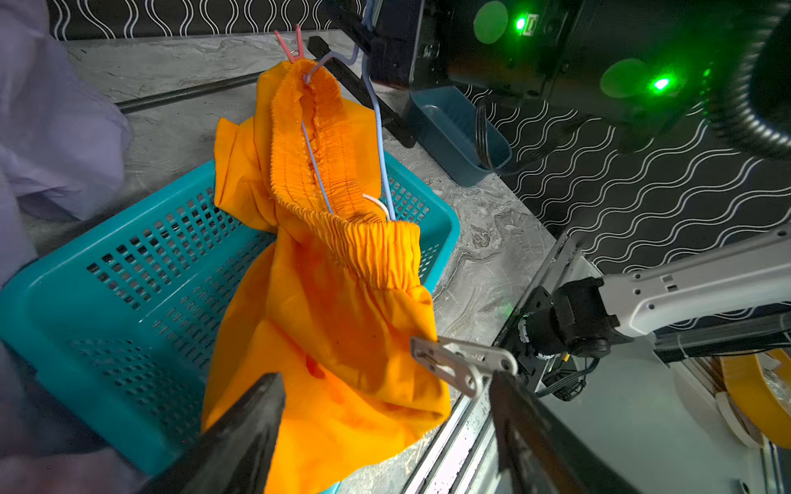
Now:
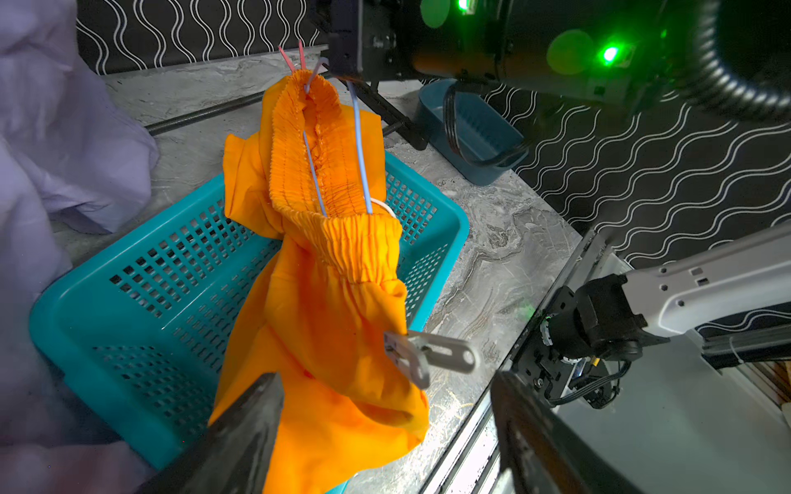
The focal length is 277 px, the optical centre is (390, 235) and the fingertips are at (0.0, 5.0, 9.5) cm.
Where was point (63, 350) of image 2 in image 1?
[35, 345]
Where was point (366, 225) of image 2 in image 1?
[393, 233]
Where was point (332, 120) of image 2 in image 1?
[333, 114]
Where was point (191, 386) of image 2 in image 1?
[173, 383]
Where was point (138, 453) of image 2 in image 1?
[124, 458]
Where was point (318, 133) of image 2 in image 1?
[317, 125]
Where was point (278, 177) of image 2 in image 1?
[279, 171]
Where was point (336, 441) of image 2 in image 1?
[340, 440]
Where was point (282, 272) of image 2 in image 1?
[282, 267]
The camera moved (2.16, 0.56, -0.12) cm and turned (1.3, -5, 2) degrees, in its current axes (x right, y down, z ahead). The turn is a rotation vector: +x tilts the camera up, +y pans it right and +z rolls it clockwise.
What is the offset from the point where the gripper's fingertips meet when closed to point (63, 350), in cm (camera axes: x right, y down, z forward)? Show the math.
Match in image 1: (35, 345)
Lens distortion: small
With the camera's turn undone = (35, 345) rotated by (-1.3, 5, -2) degrees = (93, 352)
Parallax in x = 93 - 63 = 30 px
Pixels from centre = 93 - 390 = -297 px
Depth = (focal length · move right - pixels from centre · move ahead) / parallax = (277 · 2.16 - (-297) · (-0.12)) / 30 = (598.32 - 35.64) / 30 = 562.68 / 30 = 18.8 cm
Right of the camera ≈ -22.2 cm
Down from the camera ≈ 7.4 cm
Offset = (right, down, depth) - fingertips = (-22.2, 7.4, 18.8) - (0.0, 5.0, 9.5) = (-22.2, 2.4, 9.3) cm
Would closing now pinch that exact spot? no
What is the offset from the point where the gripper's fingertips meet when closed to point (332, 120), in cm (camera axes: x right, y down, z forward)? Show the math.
Match in image 1: (333, 114)
Lens distortion: small
With the camera's turn undone = (333, 114) rotated by (-1.3, 5, -2) degrees = (354, 125)
Parallax in x = 354 - 332 = 22 px
Pixels from centre = 354 - 390 = -36 px
Depth = (focal length · move right - pixels from centre · move ahead) / parallax = (277 · 2.16 - (-36) · (-0.12)) / 22 = (598.32 - 4.32) / 22 = 594 / 22 = 27.0 cm
Right of the camera ≈ -5.6 cm
Down from the camera ≈ -10.4 cm
Offset = (right, down, depth) - fingertips = (-5.6, -10.4, 27.0) - (0.0, 5.0, 9.5) = (-5.6, -15.4, 17.5) cm
Would closing now pinch that exact spot? no
